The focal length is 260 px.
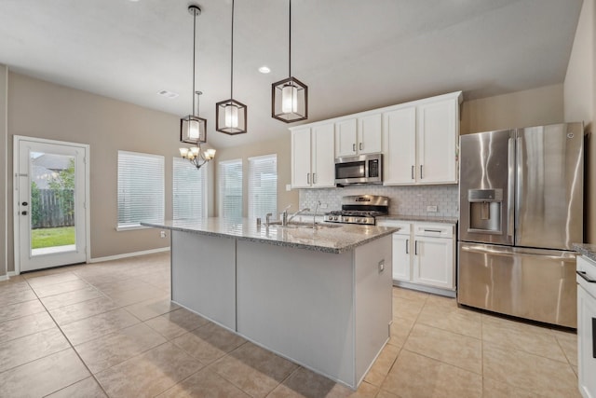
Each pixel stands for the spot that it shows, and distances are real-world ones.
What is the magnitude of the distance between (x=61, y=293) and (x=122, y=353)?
2019 millimetres

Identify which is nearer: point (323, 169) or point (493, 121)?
point (493, 121)

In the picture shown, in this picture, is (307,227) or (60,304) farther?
(60,304)

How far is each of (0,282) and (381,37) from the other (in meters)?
5.89

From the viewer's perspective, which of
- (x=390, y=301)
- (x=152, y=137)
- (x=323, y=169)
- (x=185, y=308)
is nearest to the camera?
(x=390, y=301)

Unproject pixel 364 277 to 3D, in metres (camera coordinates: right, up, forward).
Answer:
(0.45, -0.53, 1.78)

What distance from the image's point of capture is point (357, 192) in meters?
4.54

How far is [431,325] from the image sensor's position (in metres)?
2.48

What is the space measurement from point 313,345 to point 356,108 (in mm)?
3589

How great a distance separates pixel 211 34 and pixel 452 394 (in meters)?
3.83

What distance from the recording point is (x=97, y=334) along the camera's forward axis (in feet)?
7.61

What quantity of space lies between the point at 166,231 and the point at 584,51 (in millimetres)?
6753

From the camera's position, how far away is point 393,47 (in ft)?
10.0

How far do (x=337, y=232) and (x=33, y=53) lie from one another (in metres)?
4.57

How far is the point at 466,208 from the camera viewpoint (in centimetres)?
285

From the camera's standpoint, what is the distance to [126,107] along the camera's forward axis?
16.7 ft

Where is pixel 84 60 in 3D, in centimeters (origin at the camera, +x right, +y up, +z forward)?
(-292, 189, 362)

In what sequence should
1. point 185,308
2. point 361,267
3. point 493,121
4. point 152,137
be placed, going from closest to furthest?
point 361,267 → point 185,308 → point 493,121 → point 152,137

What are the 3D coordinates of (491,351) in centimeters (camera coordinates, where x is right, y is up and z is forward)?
(151, -119, 206)

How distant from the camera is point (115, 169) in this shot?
4.98 m

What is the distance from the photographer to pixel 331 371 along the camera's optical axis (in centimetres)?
176

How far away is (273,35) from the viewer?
116 inches

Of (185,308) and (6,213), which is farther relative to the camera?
(6,213)
